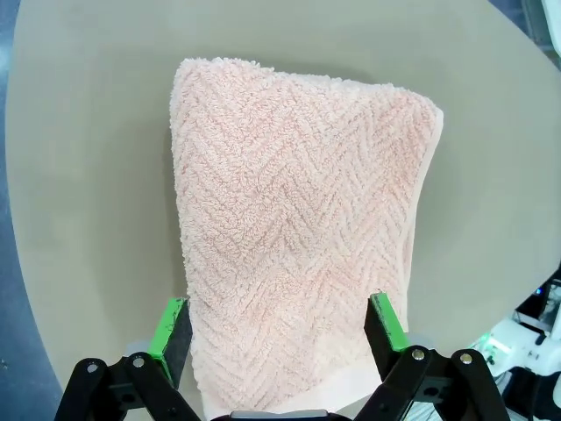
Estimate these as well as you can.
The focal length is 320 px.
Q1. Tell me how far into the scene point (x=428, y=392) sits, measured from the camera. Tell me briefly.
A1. Measured from the camera, point (x=428, y=392) is 8.6 centimetres away.

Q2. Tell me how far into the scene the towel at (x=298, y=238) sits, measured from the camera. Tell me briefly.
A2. Measured from the camera, the towel at (x=298, y=238) is 18.9 centimetres away.

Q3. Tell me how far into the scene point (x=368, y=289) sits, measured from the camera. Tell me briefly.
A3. Measured from the camera, point (x=368, y=289) is 22.0 centimetres away.

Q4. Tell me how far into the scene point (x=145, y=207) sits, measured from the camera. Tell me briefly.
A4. Measured from the camera, point (x=145, y=207) is 21.0 centimetres away.

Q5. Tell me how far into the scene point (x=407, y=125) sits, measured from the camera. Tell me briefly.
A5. Measured from the camera, point (x=407, y=125) is 20.2 centimetres away.

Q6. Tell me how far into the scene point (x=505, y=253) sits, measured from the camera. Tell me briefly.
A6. Measured from the camera, point (x=505, y=253) is 46.5 centimetres away.

